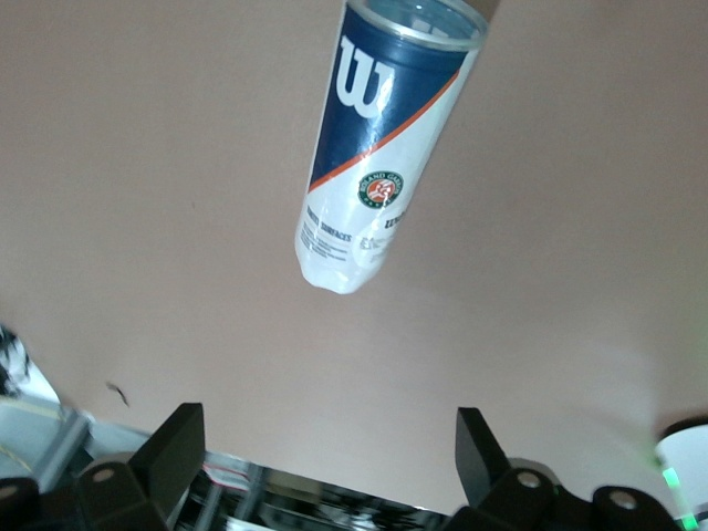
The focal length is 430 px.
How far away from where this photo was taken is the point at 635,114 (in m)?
0.27

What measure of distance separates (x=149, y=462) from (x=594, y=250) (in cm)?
35.1

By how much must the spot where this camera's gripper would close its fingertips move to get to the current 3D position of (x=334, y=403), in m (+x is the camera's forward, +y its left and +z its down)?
(0.491, 0.025, 0.141)

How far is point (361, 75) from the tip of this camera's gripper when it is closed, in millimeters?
167

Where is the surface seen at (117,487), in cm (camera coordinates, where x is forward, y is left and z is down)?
(10.0, 5.7, 5.1)

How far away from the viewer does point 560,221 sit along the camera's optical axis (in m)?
0.34

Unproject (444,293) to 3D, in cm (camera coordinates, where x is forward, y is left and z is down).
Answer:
(42.5, -8.6, 2.3)

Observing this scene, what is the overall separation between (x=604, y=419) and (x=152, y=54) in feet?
2.04

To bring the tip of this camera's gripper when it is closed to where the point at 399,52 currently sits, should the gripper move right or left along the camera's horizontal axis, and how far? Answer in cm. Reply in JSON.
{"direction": "right", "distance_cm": 3.0}

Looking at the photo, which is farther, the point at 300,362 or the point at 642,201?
the point at 300,362

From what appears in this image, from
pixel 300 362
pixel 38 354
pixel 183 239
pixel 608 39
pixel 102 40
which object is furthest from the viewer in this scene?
pixel 38 354

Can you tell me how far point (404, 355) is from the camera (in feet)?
1.71

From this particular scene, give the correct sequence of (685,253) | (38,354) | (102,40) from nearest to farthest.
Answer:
(102,40) → (685,253) → (38,354)

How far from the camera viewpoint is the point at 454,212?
0.35m

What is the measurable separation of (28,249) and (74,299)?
0.304 ft

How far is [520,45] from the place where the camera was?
252mm

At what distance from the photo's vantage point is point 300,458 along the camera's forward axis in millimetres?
882

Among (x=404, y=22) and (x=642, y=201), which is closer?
(x=404, y=22)

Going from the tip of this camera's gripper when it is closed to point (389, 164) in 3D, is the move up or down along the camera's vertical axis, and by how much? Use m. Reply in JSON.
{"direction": "up", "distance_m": 0.123}

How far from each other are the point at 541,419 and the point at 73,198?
61.6 centimetres

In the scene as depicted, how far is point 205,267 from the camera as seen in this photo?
1.537 feet

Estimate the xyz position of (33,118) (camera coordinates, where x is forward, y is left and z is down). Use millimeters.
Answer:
(364, 277, -129)

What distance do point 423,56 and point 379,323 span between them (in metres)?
0.33

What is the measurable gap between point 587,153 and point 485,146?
0.07 m

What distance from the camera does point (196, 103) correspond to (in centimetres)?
32.3

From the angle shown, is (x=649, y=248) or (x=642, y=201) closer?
(x=642, y=201)

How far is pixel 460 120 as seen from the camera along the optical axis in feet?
0.96
